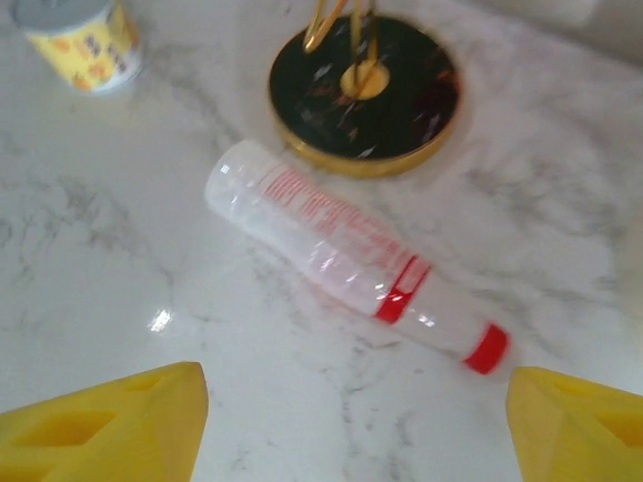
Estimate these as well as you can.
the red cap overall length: 28 millimetres
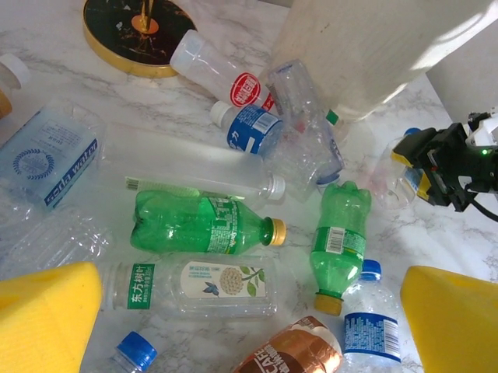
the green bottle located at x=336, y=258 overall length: 160 millimetres
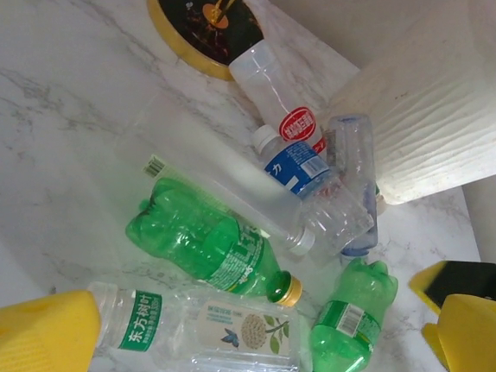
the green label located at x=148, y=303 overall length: 38 millimetres
